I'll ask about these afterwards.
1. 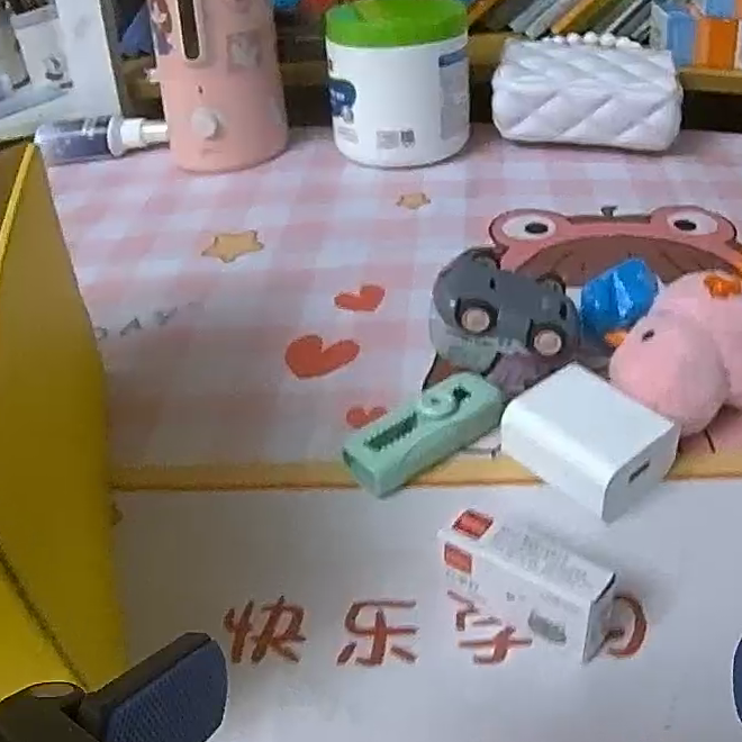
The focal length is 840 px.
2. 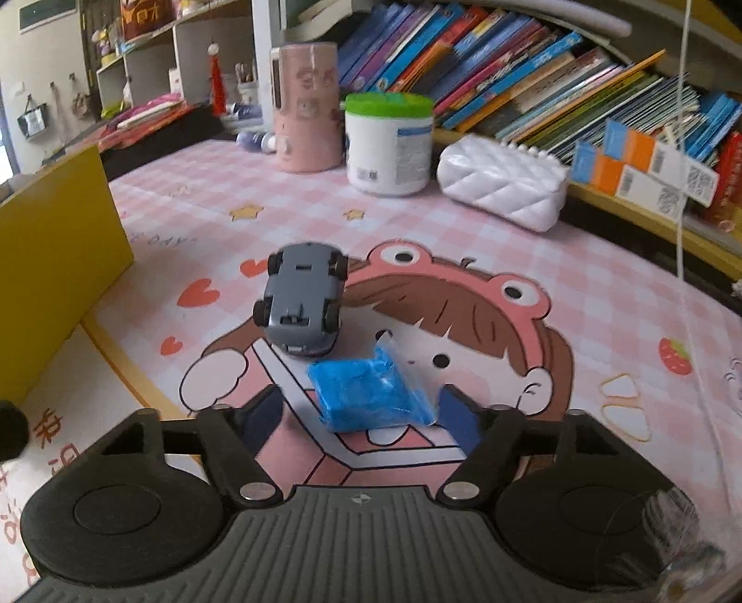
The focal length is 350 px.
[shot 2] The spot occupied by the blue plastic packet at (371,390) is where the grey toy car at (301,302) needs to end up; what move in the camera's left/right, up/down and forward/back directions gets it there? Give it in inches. Right by 1.3 inches, then down by 1.6 inches, then back by 0.7 inches.
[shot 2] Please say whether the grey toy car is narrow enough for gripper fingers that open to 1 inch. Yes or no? No.
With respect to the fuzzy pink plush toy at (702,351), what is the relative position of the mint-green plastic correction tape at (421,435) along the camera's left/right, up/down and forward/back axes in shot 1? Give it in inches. Left by 4.2 inches, then down by 1.3 inches, then back by 0.0 inches.
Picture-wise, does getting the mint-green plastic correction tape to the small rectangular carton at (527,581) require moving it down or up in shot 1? Down.
